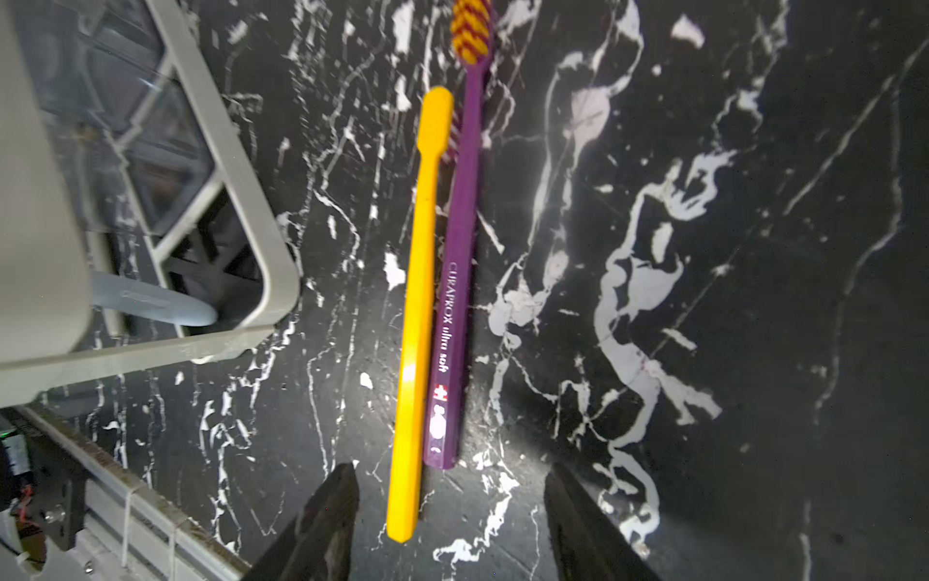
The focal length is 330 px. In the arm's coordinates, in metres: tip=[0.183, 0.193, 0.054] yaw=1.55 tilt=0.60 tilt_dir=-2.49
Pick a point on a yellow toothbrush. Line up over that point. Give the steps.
Yellow toothbrush: pixel (437, 101)
Spot straight below the gripper: (494, 423)
Error right in the picture: about -0.018 m
Error up in the picture: about 0.120 m
Picture right, in the arm's axes = (cos(yaw), sin(yaw)) = (cos(1.55), sin(1.55)) = (0.021, 1.000)
Picture up, in the arm's axes = (-sin(yaw), cos(yaw)) = (-1.000, 0.021)
Move = error right * picture right + error up * picture up = -0.018 * (0.021, 1.000) + 0.120 * (-1.000, 0.021) = (-0.120, -0.015) m
New position = tip + move = (0.183, 0.193) + (-0.120, -0.015) = (0.063, 0.178) m
Length of the move = sqrt((-0.120)^2 + (-0.015)^2) = 0.121 m
Lined up before moving (within 0.02 m)? 0.121 >= 0.02, so no
